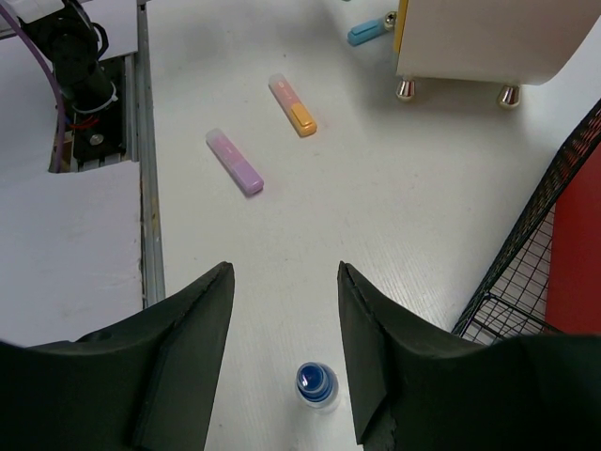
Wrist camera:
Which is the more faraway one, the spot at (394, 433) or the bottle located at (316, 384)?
bottle located at (316, 384)

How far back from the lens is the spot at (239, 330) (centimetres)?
36.6

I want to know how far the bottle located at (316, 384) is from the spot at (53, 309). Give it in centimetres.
32.8

